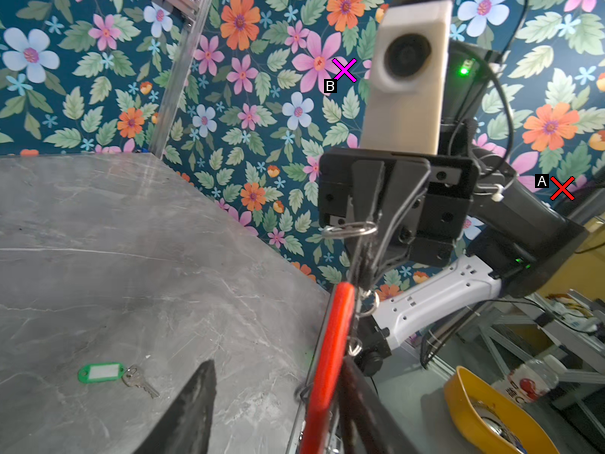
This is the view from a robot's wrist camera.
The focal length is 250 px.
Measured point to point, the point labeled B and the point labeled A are 535 millimetres apart.
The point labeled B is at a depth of 646 millimetres.
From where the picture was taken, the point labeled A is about 601 millimetres away.
